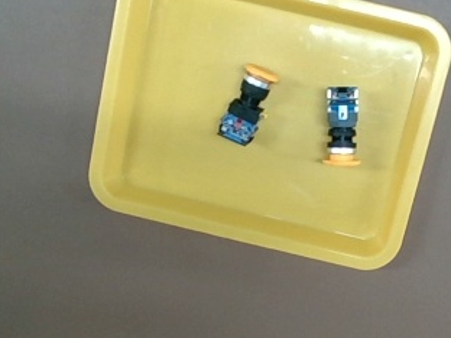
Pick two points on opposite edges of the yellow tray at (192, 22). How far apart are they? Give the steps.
Actual size ≈ 32.8 cm
Opposite edges: (106, 74), (425, 150)
Size in pixels = √((425 − 106)² + (150 − 74)²) = 328 px
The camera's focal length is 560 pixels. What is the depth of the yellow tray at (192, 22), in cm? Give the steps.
Distance from the camera = focal length × actual size / size in pixels = 560 × 32.8 / 328 = 56.0 cm
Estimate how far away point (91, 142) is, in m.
0.602
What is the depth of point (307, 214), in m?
0.599
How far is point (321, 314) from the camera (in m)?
0.616
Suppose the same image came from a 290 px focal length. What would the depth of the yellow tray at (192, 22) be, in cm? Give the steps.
Distance from the camera = focal length × actual size / size in pixels = 290 × 32.8 / 328 = 29.0 cm
